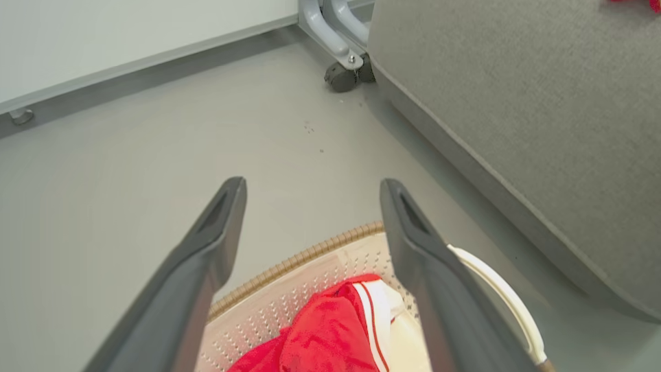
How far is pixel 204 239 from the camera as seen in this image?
8.0 cm

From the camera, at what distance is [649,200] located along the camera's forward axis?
0.31 meters

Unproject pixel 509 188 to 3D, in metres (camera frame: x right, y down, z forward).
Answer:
(0.221, 0.002, 0.430)

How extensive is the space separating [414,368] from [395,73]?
0.40m

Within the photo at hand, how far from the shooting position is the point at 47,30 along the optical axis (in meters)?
0.47

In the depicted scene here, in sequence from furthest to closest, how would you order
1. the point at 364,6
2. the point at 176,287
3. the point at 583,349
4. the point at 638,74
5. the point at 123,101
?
the point at 364,6 > the point at 123,101 > the point at 583,349 > the point at 638,74 > the point at 176,287

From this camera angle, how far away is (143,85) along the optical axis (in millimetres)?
657

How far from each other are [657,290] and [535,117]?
0.20m

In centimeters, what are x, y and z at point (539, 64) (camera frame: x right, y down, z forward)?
(20.6, -12.0, 33.8)

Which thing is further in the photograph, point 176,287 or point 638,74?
point 638,74

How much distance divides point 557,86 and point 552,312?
1.006 ft

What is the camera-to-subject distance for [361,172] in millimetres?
570

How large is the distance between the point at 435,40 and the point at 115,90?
0.61 metres

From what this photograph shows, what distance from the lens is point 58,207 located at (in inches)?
19.28

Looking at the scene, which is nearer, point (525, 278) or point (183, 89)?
point (525, 278)

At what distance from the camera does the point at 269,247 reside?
19.05 inches

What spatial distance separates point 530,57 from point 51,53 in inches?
26.65

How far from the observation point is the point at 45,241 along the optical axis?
459 mm

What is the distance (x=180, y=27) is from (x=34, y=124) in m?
0.34

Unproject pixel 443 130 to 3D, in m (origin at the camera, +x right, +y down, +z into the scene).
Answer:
(0.161, -0.081, 0.492)

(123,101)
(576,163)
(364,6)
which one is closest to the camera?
(576,163)

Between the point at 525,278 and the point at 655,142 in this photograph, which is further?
the point at 525,278

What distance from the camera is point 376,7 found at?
513 millimetres
